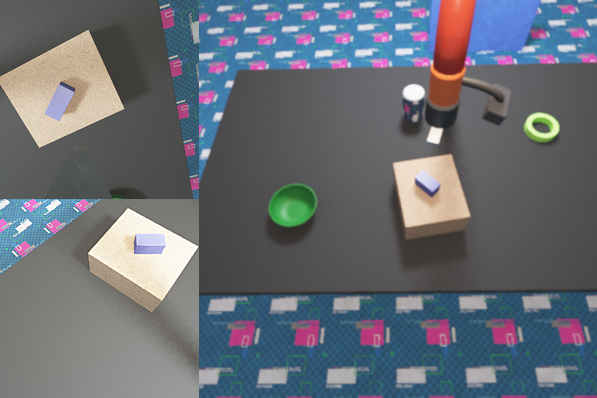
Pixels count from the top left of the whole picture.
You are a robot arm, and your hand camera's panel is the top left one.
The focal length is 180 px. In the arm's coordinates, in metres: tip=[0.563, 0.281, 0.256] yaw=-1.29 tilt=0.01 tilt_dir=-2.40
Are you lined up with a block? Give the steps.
Block: at (60, 101)
Where the gripper would land: (79, 91)
Gap right in the picture ≈ -0.035 m
Gap up in the picture ≈ -0.011 m
Picture right, in the arm's axes = (cos(yaw), sin(yaw)) = (cos(-1.29), sin(-1.29)) = (0.277, -0.961)
Picture up, in the arm's axes = (-sin(yaw), cos(yaw)) = (0.961, 0.277)
Move = gap right * picture right + gap up * picture up = -0.035 * (0.277, -0.961) + (-0.011) * (0.961, 0.277) = (-0.020, 0.031) m
Target = tip + move = (0.563, 0.281) + (-0.020, 0.031) = (0.543, 0.312) m
Length of the move = sqrt((-0.020)^2 + 0.031^2) = 0.037 m
Lined up (within 0.02 m)? 0.037 >= 0.02, so no
